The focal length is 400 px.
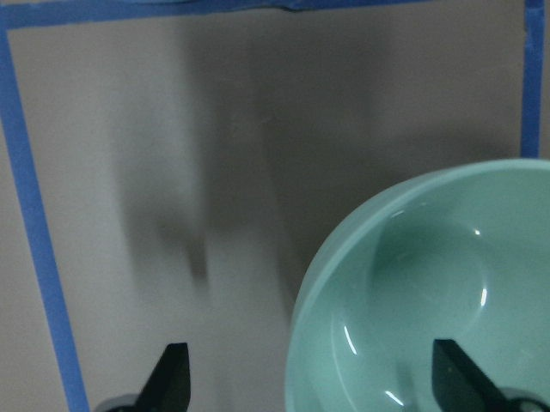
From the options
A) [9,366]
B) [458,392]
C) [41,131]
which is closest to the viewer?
[458,392]

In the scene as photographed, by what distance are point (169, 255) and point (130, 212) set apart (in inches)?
1.06

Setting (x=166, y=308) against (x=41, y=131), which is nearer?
(x=41, y=131)

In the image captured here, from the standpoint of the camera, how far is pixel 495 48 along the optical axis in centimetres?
18.5

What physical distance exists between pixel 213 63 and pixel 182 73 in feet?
0.046

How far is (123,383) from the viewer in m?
0.202

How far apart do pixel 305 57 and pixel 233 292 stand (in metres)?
0.115

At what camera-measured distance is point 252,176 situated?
0.612 ft

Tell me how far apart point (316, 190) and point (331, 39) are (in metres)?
0.068

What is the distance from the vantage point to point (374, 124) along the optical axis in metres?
0.187

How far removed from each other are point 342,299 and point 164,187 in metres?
0.097

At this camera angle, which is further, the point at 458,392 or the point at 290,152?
the point at 290,152

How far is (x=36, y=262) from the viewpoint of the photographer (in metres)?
0.184

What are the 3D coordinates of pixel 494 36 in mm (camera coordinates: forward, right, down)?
(184, 97, -78)

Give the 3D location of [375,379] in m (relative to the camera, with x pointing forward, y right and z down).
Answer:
(0.197, 0.046, 0.086)

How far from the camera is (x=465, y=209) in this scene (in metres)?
0.179

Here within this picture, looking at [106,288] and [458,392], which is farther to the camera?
[106,288]

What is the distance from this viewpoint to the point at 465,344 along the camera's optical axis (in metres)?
0.198

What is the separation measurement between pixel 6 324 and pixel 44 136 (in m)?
0.092

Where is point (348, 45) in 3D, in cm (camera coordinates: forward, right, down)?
(17.7, 2.9, -7.1)

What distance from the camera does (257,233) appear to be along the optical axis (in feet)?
0.631

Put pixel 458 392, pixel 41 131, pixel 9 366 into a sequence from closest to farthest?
pixel 458 392 → pixel 41 131 → pixel 9 366

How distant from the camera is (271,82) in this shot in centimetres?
17.8
